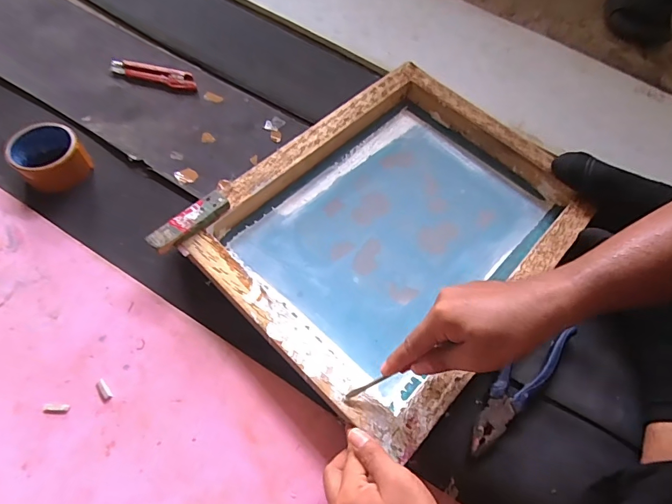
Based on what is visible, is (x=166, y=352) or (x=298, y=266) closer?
(x=166, y=352)

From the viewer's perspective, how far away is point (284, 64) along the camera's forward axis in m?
0.711

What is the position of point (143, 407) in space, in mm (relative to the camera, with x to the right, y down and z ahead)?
(-208, 167, 448)

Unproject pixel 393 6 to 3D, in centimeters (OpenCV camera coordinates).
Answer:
(10.8, -46.2, 78.3)

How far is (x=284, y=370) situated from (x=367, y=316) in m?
0.117

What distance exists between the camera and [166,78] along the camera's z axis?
2.181 feet

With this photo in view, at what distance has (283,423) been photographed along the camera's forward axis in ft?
1.476

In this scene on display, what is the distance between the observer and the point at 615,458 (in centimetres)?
44.5

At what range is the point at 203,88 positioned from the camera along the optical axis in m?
0.665

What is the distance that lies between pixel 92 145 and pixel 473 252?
0.564 meters

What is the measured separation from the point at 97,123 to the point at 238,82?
22.9 cm

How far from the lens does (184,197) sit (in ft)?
1.882

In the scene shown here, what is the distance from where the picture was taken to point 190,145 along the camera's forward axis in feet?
2.011

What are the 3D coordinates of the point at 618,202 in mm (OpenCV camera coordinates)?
(382, -66, 562)

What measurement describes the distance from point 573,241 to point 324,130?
1.195 feet

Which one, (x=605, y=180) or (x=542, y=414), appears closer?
(x=542, y=414)

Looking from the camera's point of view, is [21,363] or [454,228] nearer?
[21,363]

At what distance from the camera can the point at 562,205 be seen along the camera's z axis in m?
0.599

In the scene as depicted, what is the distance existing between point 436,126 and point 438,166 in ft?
0.262

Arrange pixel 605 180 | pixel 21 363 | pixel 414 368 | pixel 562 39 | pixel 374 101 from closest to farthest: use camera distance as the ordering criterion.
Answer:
pixel 414 368 → pixel 21 363 → pixel 605 180 → pixel 374 101 → pixel 562 39

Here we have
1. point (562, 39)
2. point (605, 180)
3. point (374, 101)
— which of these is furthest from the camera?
point (562, 39)

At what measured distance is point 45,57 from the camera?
682mm

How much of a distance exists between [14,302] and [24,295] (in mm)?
12
